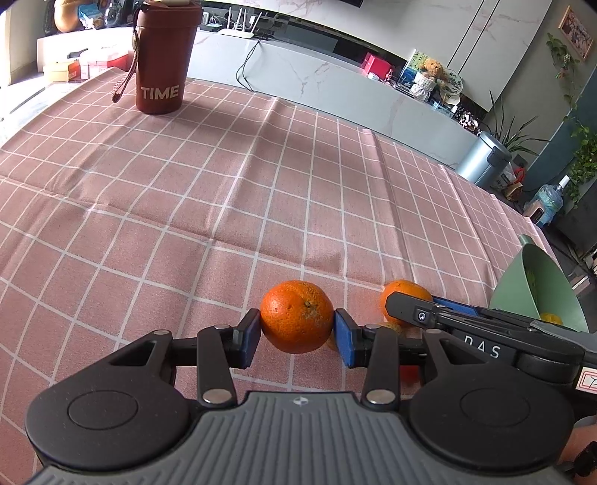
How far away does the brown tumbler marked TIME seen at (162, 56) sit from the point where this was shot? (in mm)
I'd say 243 mm.
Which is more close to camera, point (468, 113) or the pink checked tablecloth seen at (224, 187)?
Pretty sure it's the pink checked tablecloth seen at (224, 187).
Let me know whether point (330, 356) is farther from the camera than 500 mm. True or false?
False.
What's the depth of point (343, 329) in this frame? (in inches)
4.7 in, roughly.
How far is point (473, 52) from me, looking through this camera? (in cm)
It's about 121.2 cm away.
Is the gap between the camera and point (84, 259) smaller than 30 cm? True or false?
True.
